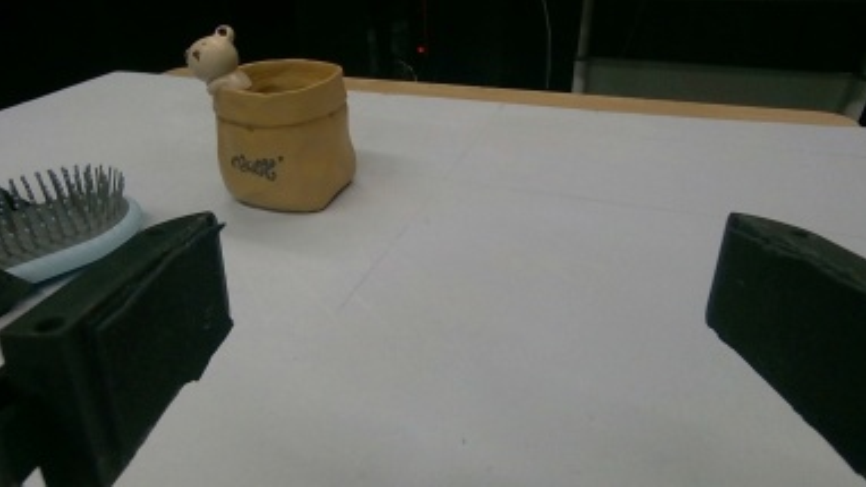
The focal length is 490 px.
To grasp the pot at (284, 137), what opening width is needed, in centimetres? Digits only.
7.6
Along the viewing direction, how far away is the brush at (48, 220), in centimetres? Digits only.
26.1
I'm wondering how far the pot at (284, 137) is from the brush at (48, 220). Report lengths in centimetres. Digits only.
13.2
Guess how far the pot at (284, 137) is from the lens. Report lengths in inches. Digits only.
10.8
